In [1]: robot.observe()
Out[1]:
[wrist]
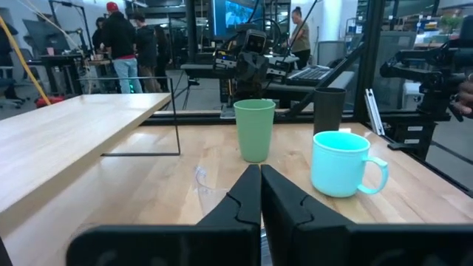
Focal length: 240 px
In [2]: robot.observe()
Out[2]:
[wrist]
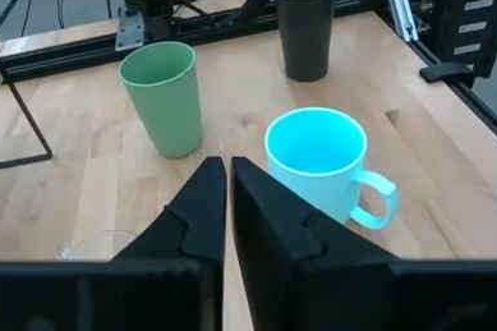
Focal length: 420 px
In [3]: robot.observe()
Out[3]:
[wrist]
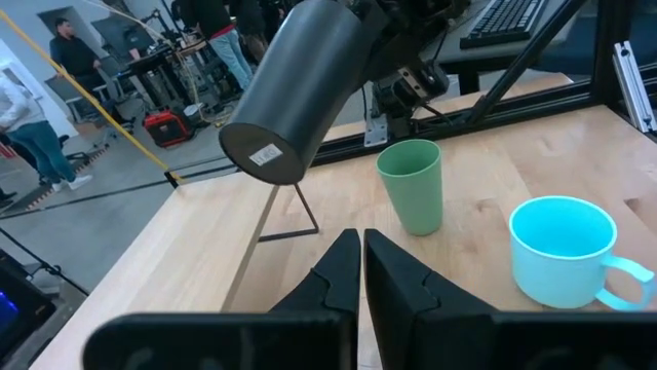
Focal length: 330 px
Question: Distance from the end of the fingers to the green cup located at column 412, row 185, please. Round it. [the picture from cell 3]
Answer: Approximately 33 cm

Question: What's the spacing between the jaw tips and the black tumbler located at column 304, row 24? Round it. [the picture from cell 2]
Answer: Approximately 45 cm

